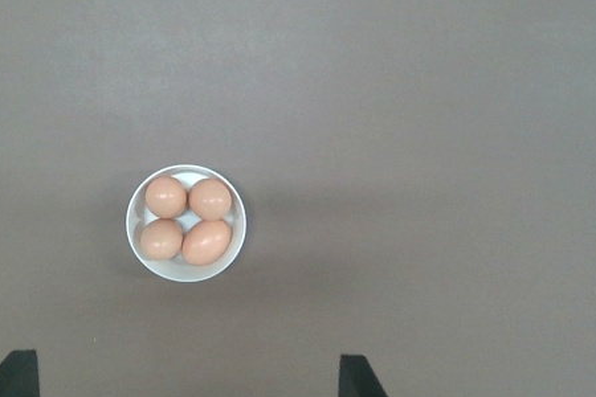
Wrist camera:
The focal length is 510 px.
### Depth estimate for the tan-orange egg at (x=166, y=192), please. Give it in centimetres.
around 49.9 cm

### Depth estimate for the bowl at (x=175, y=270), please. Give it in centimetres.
around 52.0 cm

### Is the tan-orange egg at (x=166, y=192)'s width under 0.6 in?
no

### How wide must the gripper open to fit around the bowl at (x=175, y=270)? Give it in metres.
around 0.120 m

